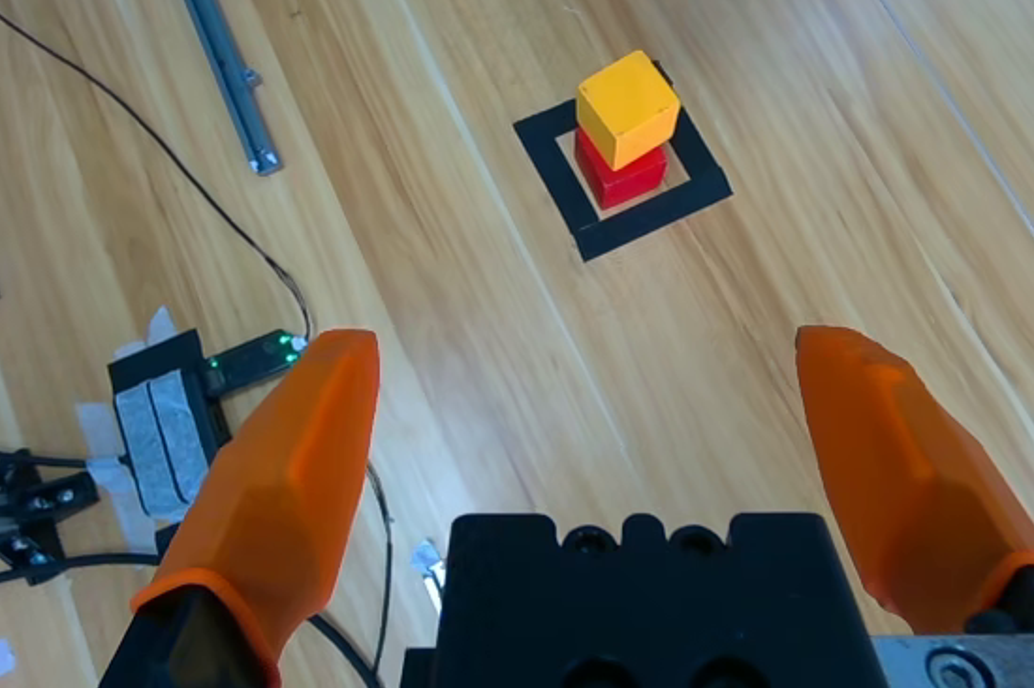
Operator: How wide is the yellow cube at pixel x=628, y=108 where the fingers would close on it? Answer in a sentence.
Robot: The true width of the yellow cube at pixel x=628, y=108 is 5.0 cm.
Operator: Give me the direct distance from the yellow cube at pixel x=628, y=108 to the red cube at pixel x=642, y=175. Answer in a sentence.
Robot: The red cube at pixel x=642, y=175 lies at a distance from the yellow cube at pixel x=628, y=108 of about 5.7 cm.
